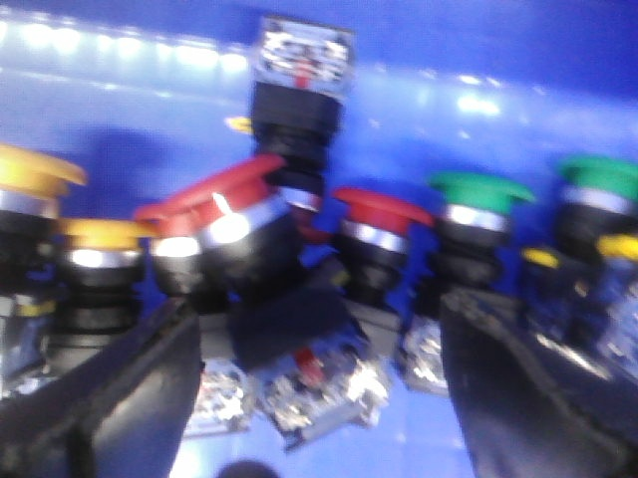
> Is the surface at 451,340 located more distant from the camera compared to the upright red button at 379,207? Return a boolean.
false
